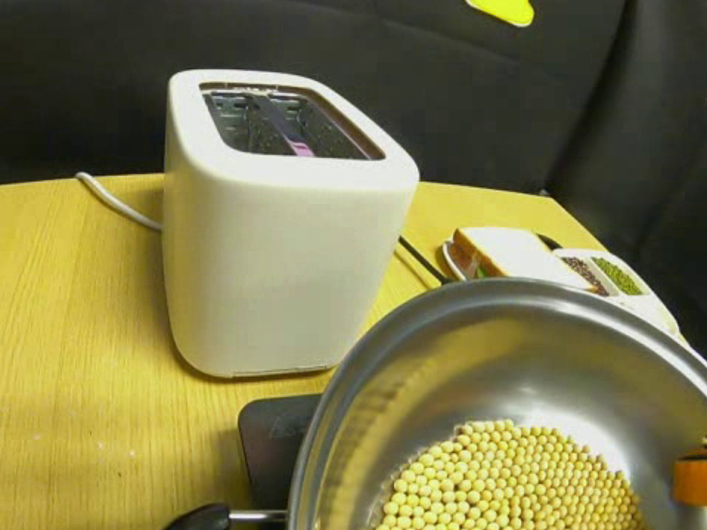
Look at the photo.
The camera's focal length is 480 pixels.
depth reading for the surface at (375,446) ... 19.2 centimetres.
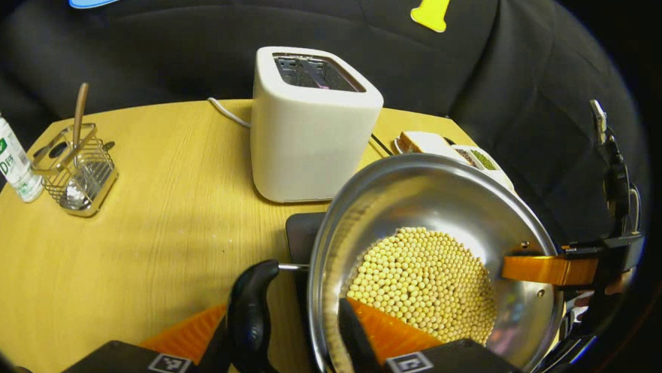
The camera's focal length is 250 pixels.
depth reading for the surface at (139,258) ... 19.6 centimetres.
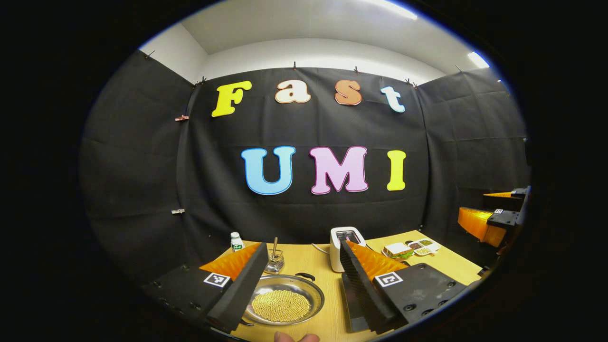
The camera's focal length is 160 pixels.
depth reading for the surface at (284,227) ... 90.6 centimetres.
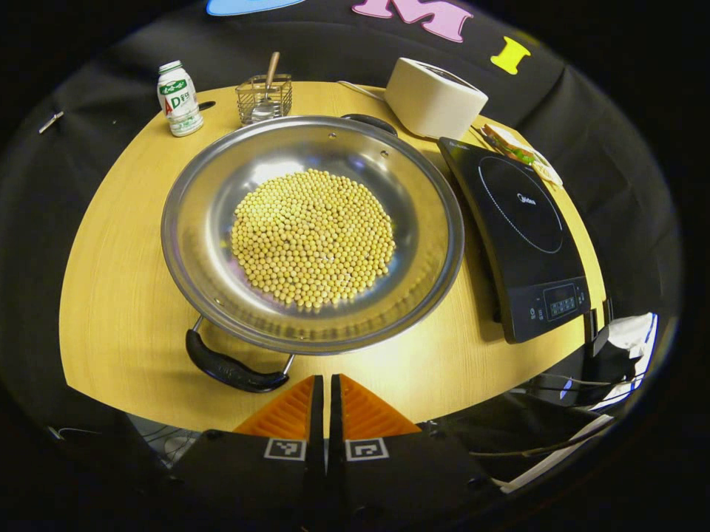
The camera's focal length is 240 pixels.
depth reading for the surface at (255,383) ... 15.7 centimetres.
